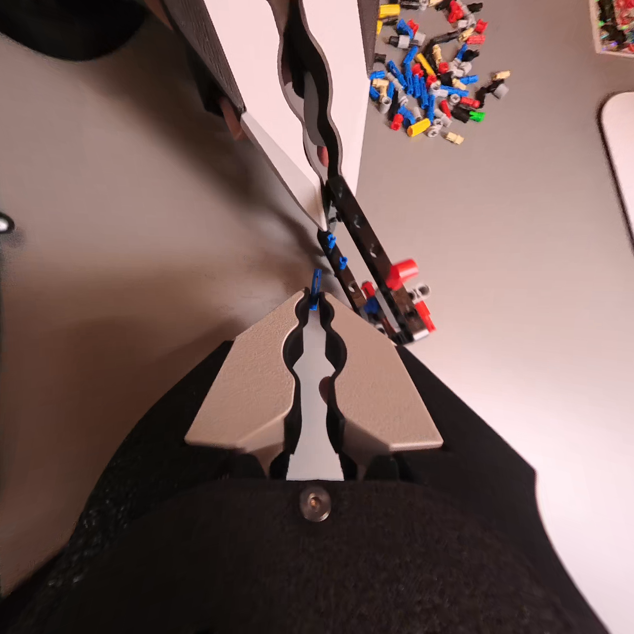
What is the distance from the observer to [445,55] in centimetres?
22.3

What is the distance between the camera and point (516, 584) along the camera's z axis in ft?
0.13

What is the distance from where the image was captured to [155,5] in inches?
5.39

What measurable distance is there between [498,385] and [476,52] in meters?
0.27

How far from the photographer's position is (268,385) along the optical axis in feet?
0.26

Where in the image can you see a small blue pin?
(315, 286)

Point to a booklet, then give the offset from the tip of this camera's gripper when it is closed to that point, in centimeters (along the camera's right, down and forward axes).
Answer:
(614, 27), offset (27.2, -25.0, 9.1)

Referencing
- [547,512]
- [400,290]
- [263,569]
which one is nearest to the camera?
[263,569]

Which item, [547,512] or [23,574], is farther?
[547,512]

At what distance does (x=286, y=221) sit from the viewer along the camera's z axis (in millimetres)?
192

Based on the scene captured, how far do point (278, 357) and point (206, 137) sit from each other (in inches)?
7.53

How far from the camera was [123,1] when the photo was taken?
0.612 ft

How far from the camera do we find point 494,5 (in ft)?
0.77

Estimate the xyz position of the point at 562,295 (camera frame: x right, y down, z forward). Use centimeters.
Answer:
(19.0, -1.7, 20.5)

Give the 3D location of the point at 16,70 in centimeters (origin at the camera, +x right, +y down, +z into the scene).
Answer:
(-21.1, -17.3, 18.6)

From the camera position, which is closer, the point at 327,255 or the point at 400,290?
the point at 400,290

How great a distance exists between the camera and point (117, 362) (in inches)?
6.69

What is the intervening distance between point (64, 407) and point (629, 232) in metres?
0.43

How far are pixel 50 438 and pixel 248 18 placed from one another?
0.789 ft
